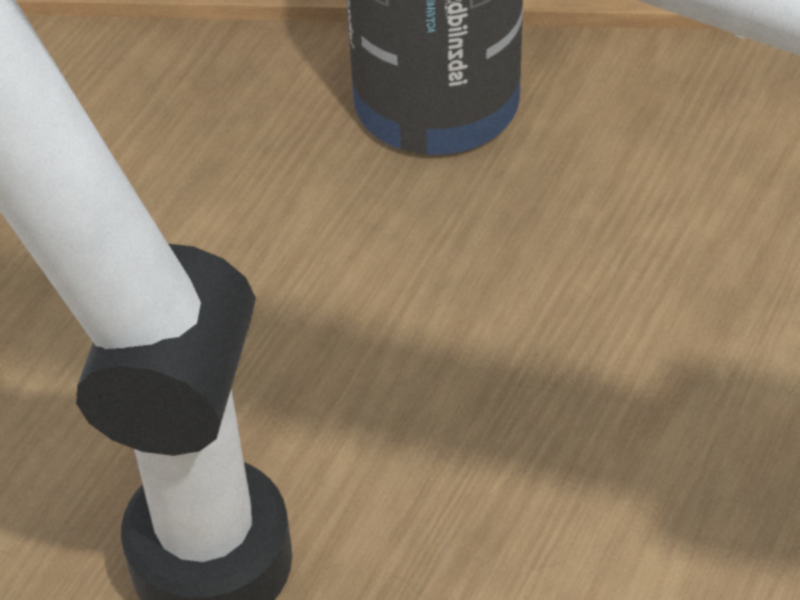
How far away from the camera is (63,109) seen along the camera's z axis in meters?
0.55

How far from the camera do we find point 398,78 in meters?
0.87

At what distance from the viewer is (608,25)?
3.171 ft

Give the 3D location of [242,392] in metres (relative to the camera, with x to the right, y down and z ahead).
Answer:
(-0.072, 0.042, 0.817)

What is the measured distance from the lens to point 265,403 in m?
0.81

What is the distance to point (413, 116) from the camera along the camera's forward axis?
0.88 metres

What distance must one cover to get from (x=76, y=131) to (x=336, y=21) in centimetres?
43.3

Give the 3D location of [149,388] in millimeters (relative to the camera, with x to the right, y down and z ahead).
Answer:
(-86, 30, 616)

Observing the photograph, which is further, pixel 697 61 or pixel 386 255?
pixel 697 61

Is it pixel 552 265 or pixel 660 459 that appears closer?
pixel 660 459

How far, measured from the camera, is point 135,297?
0.60 m

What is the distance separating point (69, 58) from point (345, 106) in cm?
15.5

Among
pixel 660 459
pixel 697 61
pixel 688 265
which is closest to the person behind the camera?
pixel 660 459

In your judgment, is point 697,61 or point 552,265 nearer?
point 552,265

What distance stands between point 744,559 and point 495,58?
27.1 centimetres

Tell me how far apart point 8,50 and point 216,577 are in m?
0.26

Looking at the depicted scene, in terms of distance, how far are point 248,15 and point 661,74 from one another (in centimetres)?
22.6

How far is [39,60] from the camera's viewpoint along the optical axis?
0.54 m

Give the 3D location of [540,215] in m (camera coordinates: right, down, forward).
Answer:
(0.069, -0.042, 0.881)

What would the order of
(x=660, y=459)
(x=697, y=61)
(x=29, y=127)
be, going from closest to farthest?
(x=29, y=127) < (x=660, y=459) < (x=697, y=61)

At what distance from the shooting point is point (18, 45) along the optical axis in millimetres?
534

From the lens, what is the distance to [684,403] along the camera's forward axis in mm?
806

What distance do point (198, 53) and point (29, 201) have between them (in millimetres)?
413
